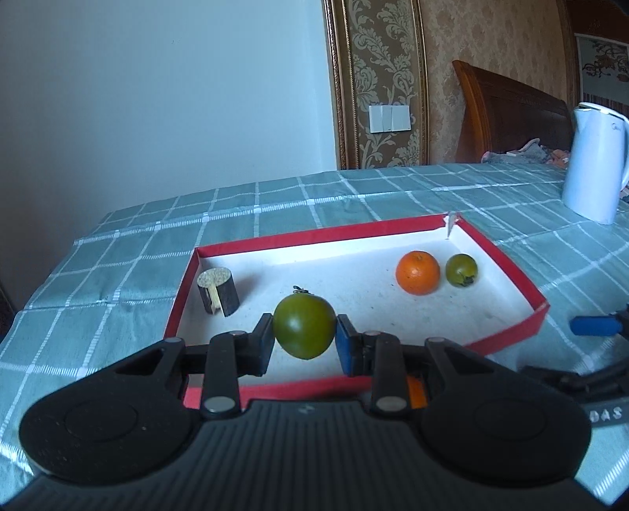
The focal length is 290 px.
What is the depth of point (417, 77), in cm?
83.0
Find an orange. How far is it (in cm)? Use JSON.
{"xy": [418, 272], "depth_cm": 24.9}
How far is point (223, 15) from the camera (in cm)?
58.7
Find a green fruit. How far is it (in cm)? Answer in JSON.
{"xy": [462, 270], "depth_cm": 25.1}
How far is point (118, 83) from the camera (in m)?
0.564
